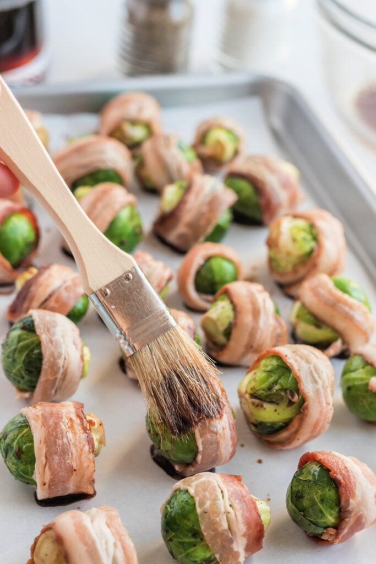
1. the metal ferrule on brush broader than 1 centimetre
Yes
2. The bacon-wrapped brussels sprout @ (x=288, y=395) width? Give it in centimeters.
4
3. Which is farther out, the green brussels sprout @ (x=317, y=326) or the brush bristles?
green brussels sprout
4. How wide is the brush bristles from the gripper's point of view? Give it in centimeters.
3
